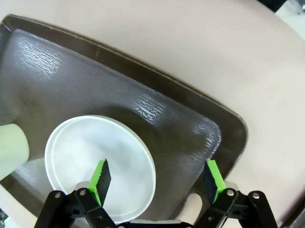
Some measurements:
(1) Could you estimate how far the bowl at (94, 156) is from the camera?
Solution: ~18.5 cm.
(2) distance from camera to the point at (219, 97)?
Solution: ~18.1 cm.
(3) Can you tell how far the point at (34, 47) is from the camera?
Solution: ~18.6 cm.
